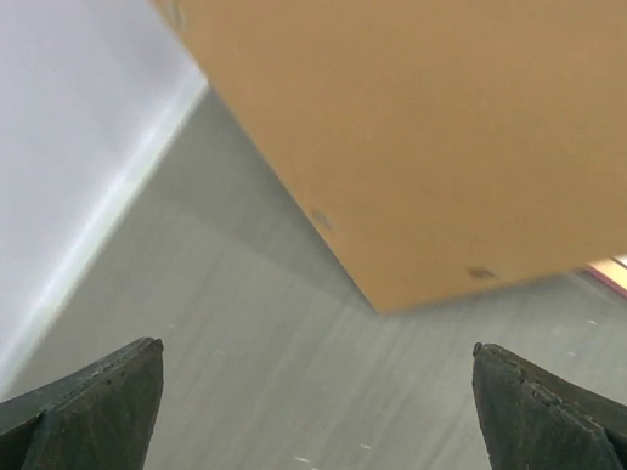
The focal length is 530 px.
How far is the brown board near x=493, y=153 from me, looking through this camera in inches? Say it as you would aloud.
Answer: fourteen inches
sideways move needed to align with the brown board near x=493, y=153 in inches? Say it as you would aloud.
Answer: five inches to the right
